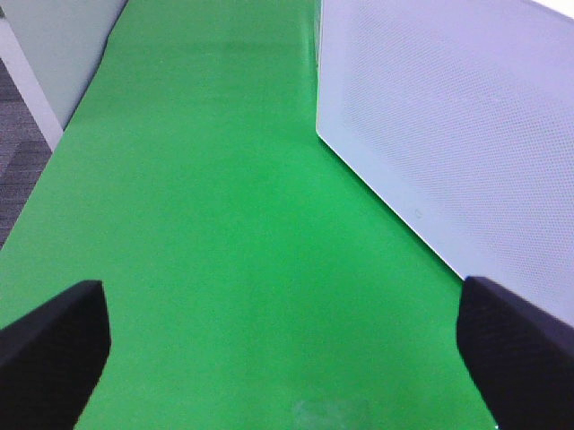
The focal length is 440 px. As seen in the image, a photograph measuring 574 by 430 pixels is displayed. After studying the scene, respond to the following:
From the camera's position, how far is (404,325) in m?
0.386

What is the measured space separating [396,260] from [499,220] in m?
0.117

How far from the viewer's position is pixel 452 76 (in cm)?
32.2

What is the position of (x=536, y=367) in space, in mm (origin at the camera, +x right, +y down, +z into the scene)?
(50, 34, 89)

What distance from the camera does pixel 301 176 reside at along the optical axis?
1.684 feet

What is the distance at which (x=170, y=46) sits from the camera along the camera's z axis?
2.383 ft

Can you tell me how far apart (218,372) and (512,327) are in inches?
12.31

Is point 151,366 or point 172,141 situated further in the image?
point 172,141

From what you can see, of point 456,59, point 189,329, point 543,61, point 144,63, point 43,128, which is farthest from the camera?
point 144,63

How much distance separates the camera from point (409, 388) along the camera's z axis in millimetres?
352

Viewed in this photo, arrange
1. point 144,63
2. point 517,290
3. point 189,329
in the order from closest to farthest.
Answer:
point 517,290
point 189,329
point 144,63

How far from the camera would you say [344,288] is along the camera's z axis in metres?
0.414

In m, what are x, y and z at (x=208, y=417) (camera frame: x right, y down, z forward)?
(-0.059, 0.172, 0.344)

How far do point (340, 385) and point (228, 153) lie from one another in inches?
11.91

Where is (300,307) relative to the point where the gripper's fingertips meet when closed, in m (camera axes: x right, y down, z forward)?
(0.013, 0.070, 0.281)

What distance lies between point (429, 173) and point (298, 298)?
16.3cm

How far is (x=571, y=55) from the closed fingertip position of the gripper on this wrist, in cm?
22.2

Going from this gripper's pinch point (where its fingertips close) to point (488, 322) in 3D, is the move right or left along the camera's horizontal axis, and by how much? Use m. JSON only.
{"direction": "right", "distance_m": 0.048}

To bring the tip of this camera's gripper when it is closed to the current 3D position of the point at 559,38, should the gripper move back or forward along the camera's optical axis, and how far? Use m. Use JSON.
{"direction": "forward", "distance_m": 0.122}

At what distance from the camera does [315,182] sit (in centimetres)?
50.7

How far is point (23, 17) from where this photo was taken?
0.525 metres

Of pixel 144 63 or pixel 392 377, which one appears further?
pixel 144 63

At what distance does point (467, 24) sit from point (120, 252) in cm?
37.1

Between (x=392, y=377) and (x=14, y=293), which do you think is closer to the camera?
(x=392, y=377)

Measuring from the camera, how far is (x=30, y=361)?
86mm

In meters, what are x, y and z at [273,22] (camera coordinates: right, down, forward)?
(-0.021, -0.295, 0.759)

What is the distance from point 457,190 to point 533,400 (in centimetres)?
29.2
